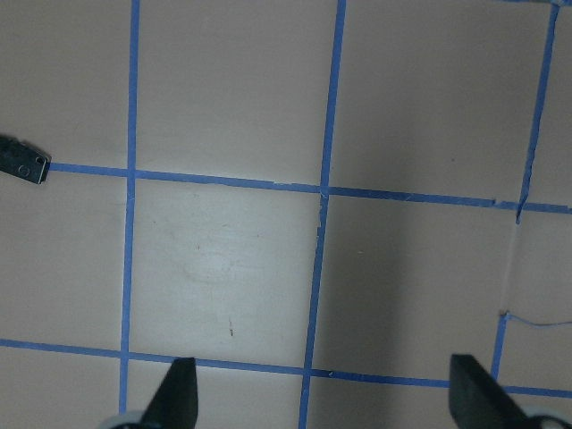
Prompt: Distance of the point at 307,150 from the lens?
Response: 50.5 cm.

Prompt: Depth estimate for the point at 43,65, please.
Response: 49.8 cm.

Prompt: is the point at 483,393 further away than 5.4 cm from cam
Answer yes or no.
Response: Yes.

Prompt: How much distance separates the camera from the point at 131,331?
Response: 54.3 cm.

